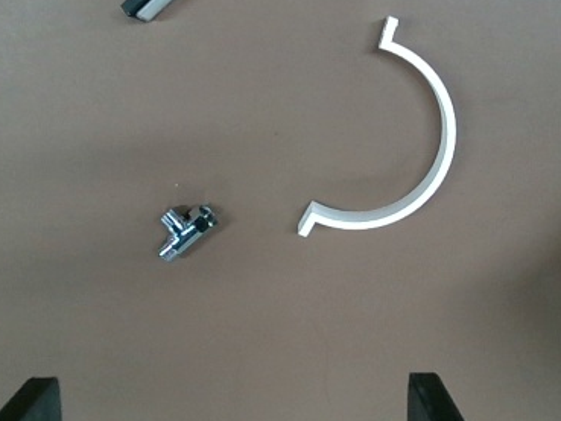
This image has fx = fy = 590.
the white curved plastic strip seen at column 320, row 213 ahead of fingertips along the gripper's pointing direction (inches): 13.3
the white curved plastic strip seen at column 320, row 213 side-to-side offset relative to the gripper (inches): right by 1.9
